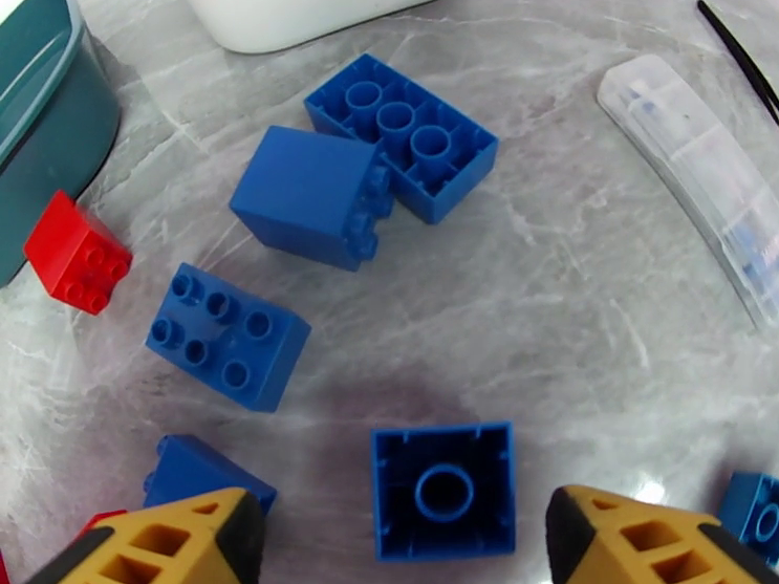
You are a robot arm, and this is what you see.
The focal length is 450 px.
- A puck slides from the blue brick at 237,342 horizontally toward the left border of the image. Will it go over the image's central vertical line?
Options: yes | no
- no
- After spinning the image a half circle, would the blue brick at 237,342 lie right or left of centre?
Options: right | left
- right
